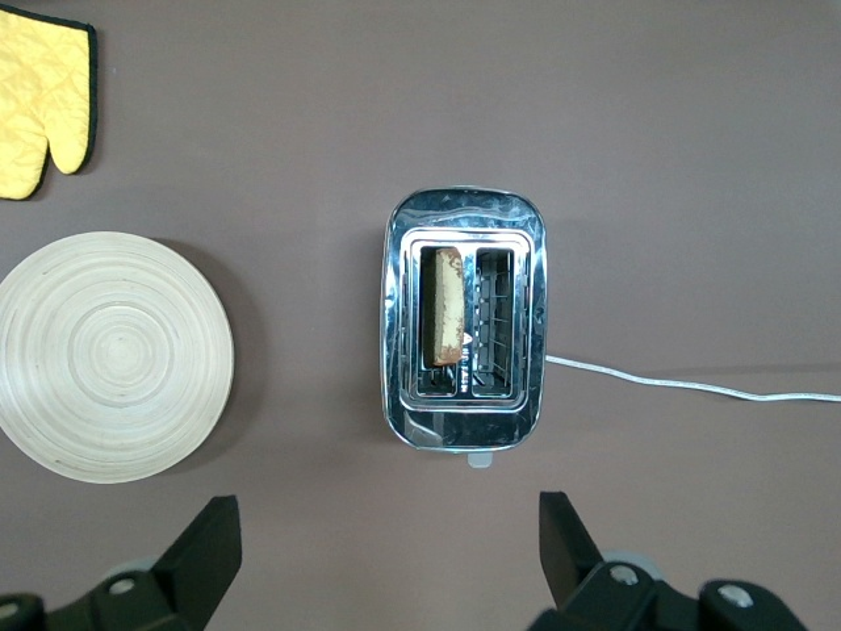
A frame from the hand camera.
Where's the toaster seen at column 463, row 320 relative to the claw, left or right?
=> right
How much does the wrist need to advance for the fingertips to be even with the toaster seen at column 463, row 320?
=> 281 mm
